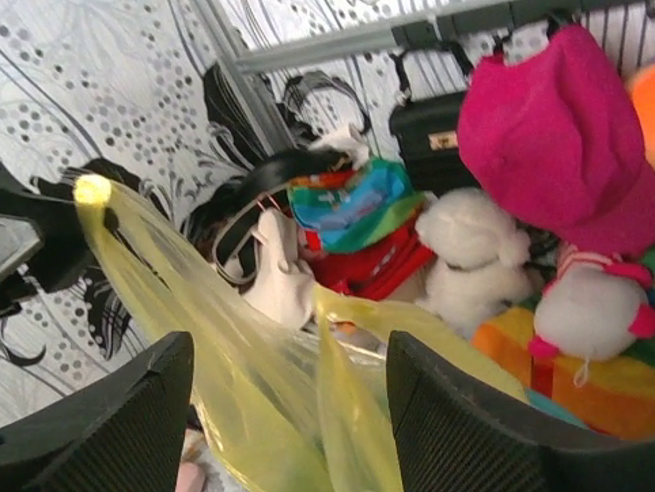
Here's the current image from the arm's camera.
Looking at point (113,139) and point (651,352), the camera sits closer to point (651,352).
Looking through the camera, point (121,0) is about 821 mm away.
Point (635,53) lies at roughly 568 mm from the camera.
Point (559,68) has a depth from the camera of 507 mm.
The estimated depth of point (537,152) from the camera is 531 mm.
